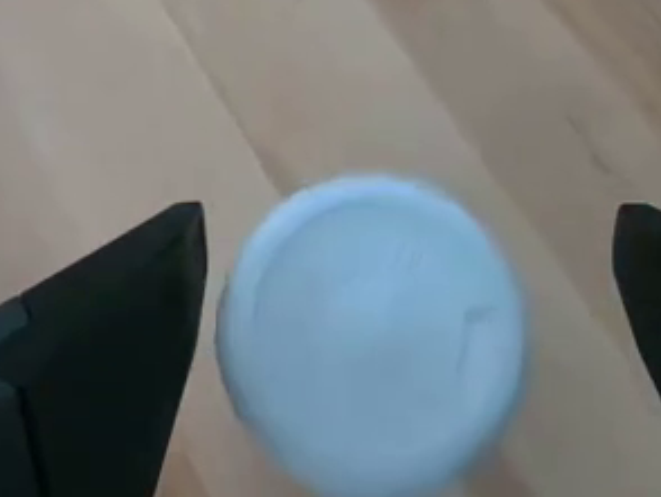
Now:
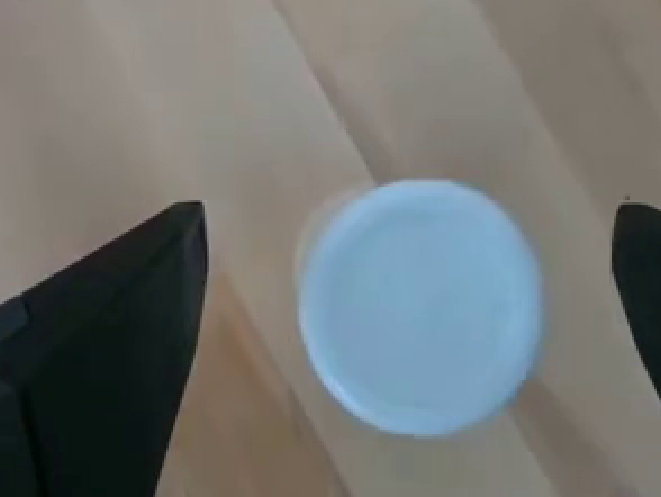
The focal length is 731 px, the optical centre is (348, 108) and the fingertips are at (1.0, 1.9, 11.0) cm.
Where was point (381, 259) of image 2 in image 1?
[329, 265]
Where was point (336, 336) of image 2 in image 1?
[273, 359]
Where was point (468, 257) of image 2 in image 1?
[434, 260]
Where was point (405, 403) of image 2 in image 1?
[363, 445]
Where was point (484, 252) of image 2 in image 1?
[452, 254]
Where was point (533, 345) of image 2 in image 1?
[514, 370]
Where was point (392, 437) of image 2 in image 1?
out of view
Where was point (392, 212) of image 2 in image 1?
[343, 211]
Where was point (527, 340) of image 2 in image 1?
[507, 360]
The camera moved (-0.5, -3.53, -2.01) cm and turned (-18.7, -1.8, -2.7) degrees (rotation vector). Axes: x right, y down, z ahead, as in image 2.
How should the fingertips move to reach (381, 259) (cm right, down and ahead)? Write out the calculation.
Same point in image 1: (329, 265)
Lens distortion: small
With the camera's turn undone = (329, 265) rotated by (18.7, 1.8, 2.7) degrees = (351, 23)
Shift in y = 23 - 259 = -236 px
Pixels from centre = 23 - 108 = -85 px
Depth = (focal length * move down - pixels from centre * move ahead) / shift = (731 * (-3.53) - (-85) * (-2.01)) / (-236) = (-2580.43 - 170.85) / (-236) = -2751.28 / (-236) = 11.7 cm
Right of the camera = (x - centre x) * depth / focal length = (381 - 348) * 11.7 / 731 = 0.5 cm
Down from the camera = (y - centre y) * depth / focal length = (259 - 108) * 11.7 / 731 = 2.4 cm
From the fingertips = (right, down, depth) - fingertips = (0.5, 2.4, 11.7) - (1.0, 1.9, 11.0) = (-0.5, 0.5, 0.7) cm
Is that point where the fingertips would close? maybe
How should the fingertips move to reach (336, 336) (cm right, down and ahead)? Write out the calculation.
Same point in image 1: (273, 359)
Lens distortion: small
With the camera's turn undone = (273, 359) rotated by (18.7, 1.8, 2.7) degrees = (294, 108)
Shift in y = 108 - 336 = -228 px
Pixels from centre = 108 - 108 = 0 px
Depth = (focal length * move down - pixels from centre * move ahead) / shift = (731 * (-3.53) - 0 * (-2.01)) / (-228) = (-2580.43 - 0) / (-228) = -2580.43 / (-228) = 11.3 cm
Right of the camera = (x - centre x) * depth / focal length = (336 - 348) * 11.3 / 731 = -0.2 cm
Down from the camera = (y - centre y) * depth / focal length = (336 - 108) * 11.3 / 731 = 3.5 cm
From the fingertips = (right, down, depth) - fingertips = (-0.2, 3.5, 11.3) - (1.0, 1.9, 11.0) = (-1.2, 1.6, 0.3) cm
Is that point where the fingertips would close? maybe
